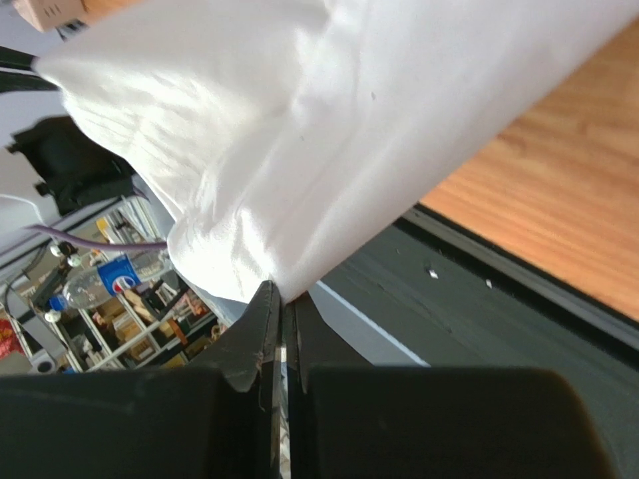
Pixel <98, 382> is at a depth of 3.2 cm.
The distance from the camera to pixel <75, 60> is 18.2 cm.
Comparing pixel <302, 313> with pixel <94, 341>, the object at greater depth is pixel <94, 341>.
